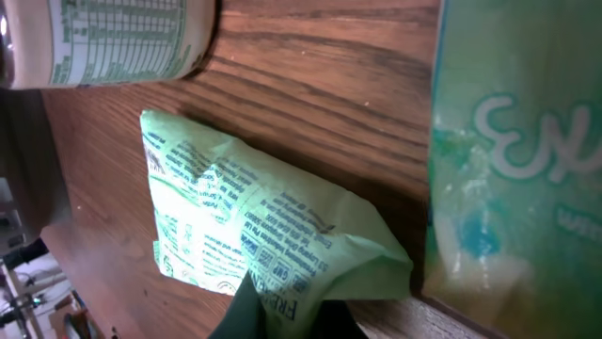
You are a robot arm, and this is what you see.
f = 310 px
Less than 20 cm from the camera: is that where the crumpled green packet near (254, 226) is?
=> Yes.
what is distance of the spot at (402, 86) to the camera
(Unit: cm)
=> 7.6 cm.
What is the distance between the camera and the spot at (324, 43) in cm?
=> 8.7 cm.
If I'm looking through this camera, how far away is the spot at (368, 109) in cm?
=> 8.4 cm.
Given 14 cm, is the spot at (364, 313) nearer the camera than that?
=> Yes.
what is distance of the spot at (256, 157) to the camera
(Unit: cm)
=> 10.2 cm.
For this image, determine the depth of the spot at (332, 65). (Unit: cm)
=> 8.7 cm.
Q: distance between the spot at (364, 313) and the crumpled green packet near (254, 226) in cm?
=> 5.3 cm.
